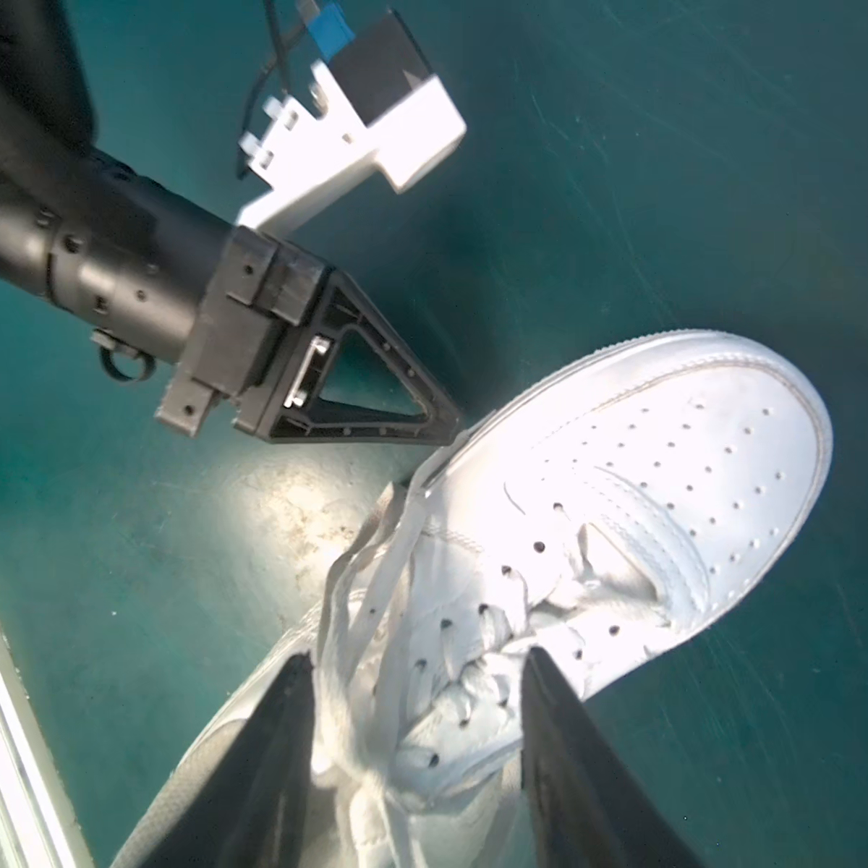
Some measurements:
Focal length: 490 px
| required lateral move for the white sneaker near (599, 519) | right |
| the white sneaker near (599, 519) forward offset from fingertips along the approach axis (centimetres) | 5.8 |
